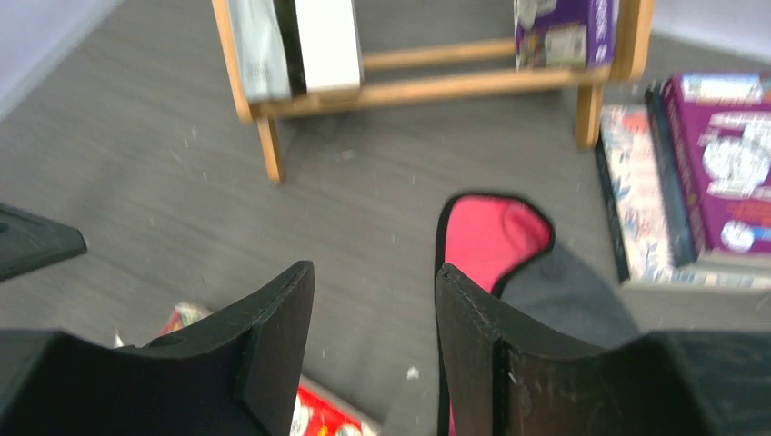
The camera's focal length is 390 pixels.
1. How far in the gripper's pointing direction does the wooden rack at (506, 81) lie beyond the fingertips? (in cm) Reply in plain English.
Depth-wise, along the approach, the wooden rack lies in front of the fingers by 25.3 centimeters.
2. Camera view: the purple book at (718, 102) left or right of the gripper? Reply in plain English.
To reach the purple book at (718, 102), the hand has to go right.
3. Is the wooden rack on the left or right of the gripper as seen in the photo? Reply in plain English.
To reach the wooden rack, the hand has to go right.
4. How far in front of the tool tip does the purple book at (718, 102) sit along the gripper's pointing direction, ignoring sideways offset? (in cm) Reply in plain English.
The forward distance from the fingertips along the gripper's pointing direction to the purple book at (718, 102) is 24.8 centimeters.
